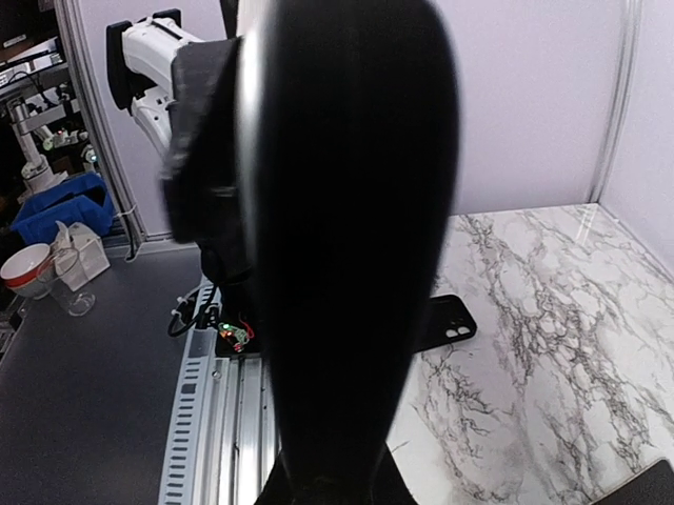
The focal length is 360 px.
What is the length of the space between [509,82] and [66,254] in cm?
85.8

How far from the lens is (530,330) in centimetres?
43.0

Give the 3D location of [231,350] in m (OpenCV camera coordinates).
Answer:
(-0.124, 0.129, 0.440)

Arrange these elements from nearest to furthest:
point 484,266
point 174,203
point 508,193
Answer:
point 174,203, point 484,266, point 508,193

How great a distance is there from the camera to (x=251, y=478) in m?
0.312

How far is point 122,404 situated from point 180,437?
0.329 ft

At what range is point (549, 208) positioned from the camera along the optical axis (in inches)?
26.03

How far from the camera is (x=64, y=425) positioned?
0.348m

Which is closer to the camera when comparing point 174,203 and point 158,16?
point 174,203

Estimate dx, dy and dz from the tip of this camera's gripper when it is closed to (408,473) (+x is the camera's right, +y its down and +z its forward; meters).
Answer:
(0.077, 0.169, 0.211)

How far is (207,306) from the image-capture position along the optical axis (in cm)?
51.8

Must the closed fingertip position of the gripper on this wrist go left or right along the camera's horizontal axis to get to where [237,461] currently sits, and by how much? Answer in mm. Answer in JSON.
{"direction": "left", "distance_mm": 96}

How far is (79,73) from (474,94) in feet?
2.244

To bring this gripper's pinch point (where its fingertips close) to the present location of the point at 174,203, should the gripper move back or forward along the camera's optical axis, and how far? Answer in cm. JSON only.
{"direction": "back", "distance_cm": 2.7}

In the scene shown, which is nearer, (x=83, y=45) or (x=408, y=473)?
(x=408, y=473)

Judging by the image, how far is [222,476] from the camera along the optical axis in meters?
0.315

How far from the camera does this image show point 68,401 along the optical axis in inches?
14.92

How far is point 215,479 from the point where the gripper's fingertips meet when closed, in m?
0.309

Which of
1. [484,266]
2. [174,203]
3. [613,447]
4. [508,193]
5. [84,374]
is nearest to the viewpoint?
[174,203]

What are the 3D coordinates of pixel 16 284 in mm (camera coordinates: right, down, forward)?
(-562, 63, 484)

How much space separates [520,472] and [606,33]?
799 mm

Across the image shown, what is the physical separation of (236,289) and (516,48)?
2.032 feet

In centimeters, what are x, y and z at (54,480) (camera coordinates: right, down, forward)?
(-32.9, 27.7, 28.6)

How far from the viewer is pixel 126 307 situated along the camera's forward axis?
0.522 m

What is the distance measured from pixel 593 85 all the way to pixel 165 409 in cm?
94.4

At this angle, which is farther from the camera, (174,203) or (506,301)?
(506,301)

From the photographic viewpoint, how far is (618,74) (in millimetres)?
544
